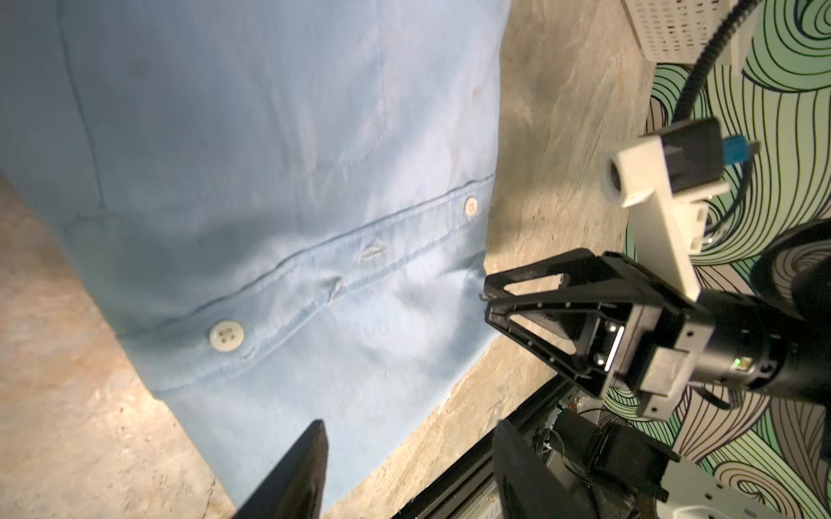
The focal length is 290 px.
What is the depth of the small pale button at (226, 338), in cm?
11.2
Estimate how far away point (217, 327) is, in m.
0.118
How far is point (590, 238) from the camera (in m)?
0.450
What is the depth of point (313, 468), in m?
0.078
